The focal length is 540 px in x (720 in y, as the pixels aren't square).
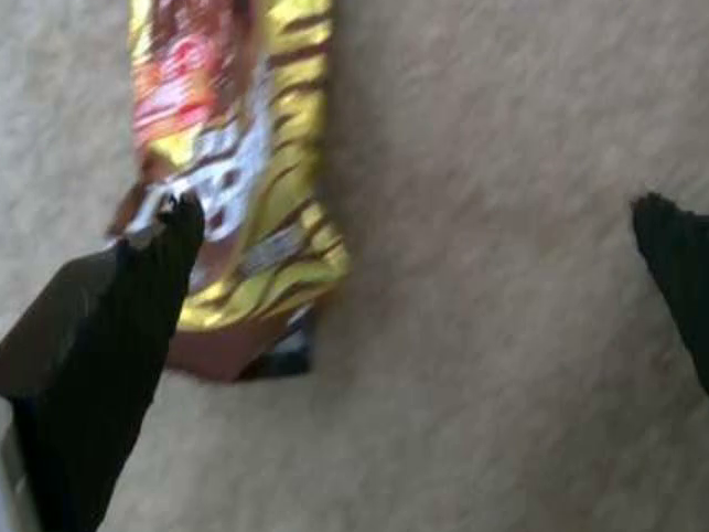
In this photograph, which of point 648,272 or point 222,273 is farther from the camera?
point 222,273

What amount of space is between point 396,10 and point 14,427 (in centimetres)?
11.7

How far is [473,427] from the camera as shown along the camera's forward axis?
13.7cm

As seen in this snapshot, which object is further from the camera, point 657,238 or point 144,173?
point 144,173

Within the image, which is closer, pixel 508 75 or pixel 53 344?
pixel 53 344

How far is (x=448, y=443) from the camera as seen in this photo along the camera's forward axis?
139 mm

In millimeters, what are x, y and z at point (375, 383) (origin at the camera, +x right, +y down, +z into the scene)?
(6, 24, 146)

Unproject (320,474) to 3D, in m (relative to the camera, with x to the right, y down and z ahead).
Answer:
(-0.009, 0.043, 0.150)

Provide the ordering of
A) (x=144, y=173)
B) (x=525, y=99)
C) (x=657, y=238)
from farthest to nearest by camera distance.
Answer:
(x=144, y=173) > (x=525, y=99) > (x=657, y=238)

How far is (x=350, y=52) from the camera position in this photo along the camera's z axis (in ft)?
0.499

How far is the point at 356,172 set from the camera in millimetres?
150

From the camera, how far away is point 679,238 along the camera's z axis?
0.105 m

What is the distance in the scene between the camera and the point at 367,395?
147 millimetres

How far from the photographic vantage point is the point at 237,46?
15.4cm

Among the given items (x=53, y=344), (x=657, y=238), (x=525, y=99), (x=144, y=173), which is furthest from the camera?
(x=144, y=173)

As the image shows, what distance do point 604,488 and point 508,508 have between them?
23 millimetres

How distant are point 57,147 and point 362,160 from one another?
4.40 inches

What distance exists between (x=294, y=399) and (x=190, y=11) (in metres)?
0.093

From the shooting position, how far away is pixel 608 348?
0.415ft

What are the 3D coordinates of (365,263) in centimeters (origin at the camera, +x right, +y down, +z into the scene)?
(0.3, -0.1, 14.8)

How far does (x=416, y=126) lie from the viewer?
14.5 centimetres

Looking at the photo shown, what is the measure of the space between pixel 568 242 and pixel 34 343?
112mm

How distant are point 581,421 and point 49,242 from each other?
0.173 meters
